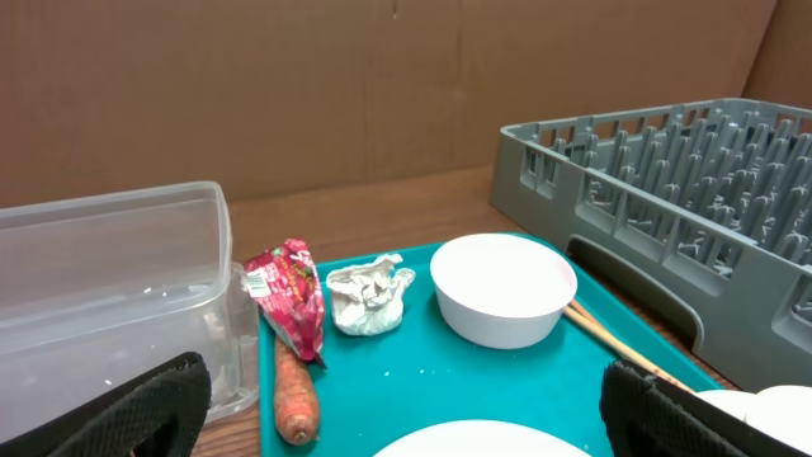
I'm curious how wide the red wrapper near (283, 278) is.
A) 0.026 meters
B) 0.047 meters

B) 0.047 meters

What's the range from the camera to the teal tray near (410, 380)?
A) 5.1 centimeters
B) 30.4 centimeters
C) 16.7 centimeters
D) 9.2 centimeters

B) 30.4 centimeters

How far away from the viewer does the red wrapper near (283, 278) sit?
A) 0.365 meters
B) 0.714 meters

A) 0.365 meters

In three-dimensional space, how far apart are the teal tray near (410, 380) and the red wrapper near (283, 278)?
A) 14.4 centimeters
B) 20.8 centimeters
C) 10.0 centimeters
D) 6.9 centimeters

A) 14.4 centimeters

